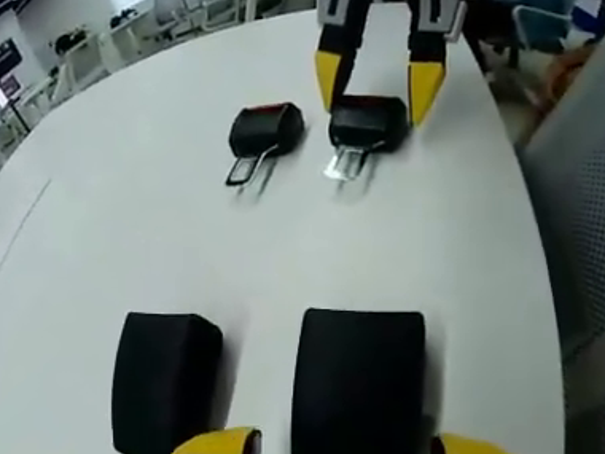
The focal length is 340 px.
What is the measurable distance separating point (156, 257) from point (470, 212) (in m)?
0.204

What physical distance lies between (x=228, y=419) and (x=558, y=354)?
0.164 m

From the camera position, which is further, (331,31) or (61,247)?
(61,247)

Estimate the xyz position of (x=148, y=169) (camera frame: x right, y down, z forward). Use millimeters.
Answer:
(-144, -57, 293)

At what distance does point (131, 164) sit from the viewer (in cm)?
31.1

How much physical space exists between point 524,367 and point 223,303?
16.0 cm

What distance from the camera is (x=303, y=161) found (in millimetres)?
240

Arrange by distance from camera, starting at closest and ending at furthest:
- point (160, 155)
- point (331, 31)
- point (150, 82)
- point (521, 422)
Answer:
point (521, 422)
point (331, 31)
point (160, 155)
point (150, 82)

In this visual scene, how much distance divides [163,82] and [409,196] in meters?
0.429

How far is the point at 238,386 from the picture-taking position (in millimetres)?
151

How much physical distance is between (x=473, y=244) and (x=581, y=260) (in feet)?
0.243

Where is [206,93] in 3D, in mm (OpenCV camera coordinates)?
(-115, -159, 368)

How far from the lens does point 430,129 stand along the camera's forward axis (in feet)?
0.768

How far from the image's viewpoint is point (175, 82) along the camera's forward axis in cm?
43.2

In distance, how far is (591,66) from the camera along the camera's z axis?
13.8cm

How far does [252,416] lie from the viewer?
14.0cm

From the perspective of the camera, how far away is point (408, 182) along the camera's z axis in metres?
0.206

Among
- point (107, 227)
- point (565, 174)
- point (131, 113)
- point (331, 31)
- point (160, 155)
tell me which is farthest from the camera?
point (131, 113)

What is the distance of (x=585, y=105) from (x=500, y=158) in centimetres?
7.4

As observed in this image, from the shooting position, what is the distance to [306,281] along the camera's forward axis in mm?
179

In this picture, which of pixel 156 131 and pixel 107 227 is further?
pixel 156 131

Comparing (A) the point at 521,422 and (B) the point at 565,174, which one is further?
(B) the point at 565,174

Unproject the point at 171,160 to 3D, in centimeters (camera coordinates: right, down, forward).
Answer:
(-12.0, -6.3, 29.1)
